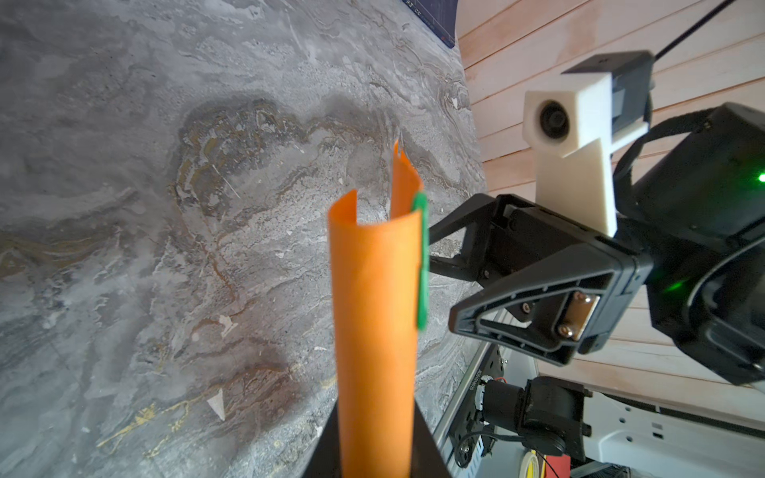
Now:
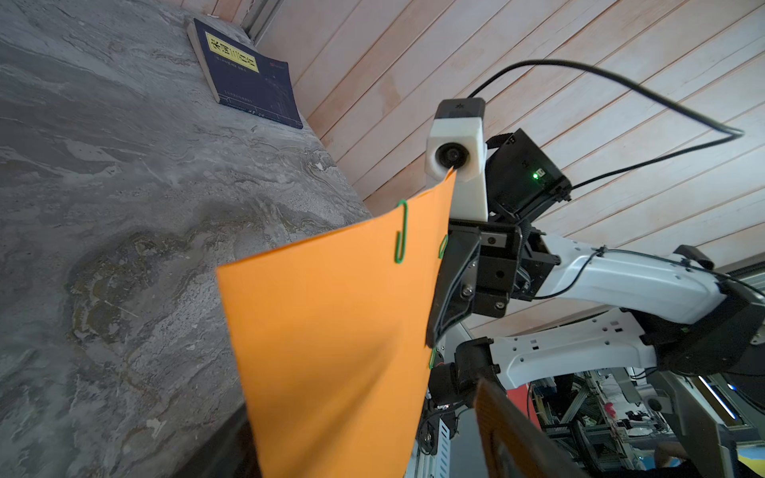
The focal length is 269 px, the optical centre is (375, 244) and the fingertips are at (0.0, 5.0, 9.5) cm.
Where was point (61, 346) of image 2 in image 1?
[160, 197]
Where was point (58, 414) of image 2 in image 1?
[142, 272]
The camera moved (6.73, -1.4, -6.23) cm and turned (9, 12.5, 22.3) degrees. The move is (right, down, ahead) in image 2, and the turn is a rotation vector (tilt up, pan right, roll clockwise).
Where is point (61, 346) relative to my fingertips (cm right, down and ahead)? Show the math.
Same point in image 1: (160, 197)
Lens distortion: small, but non-square pixels can throw off triangulation
Depth by eye ≈ 19.0 cm
Right of the camera ≈ -22.4 cm
Down from the camera ≈ 6.8 cm
From the fingertips = (right, down, depth) - fingertips = (-22.4, 6.8, 19.0) - (0.0, 5.0, 9.5) = (-22.4, 1.8, 9.5) cm
Between the fingers? no
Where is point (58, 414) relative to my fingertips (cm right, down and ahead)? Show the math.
Same point in image 1: (142, 272)
Lens distortion: small, but non-square pixels can throw off triangulation
Depth by eye ≈ 17.6 cm
Right of the camera ≈ -21.0 cm
Down from the camera ≈ 10.5 cm
From the fingertips = (right, down, depth) - fingertips = (-21.0, 10.5, 17.6) - (0.0, 5.0, 9.5) = (-21.0, 5.5, 8.1) cm
Between the fingers? no
